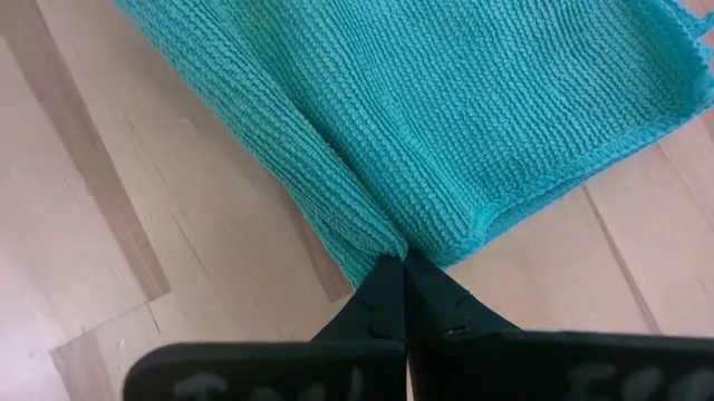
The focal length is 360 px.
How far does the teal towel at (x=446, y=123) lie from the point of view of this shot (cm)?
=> 11.2 cm from the camera.
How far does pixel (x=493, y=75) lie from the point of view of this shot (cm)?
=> 11.3 cm from the camera.
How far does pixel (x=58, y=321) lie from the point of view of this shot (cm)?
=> 11.4 cm from the camera.
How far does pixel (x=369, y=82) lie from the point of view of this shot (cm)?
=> 10.9 cm from the camera.
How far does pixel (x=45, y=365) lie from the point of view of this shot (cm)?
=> 11.4 cm from the camera.
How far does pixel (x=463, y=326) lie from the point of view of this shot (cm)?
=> 6.2 cm from the camera.
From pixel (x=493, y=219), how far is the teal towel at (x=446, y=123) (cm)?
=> That's roughly 3.3 cm.
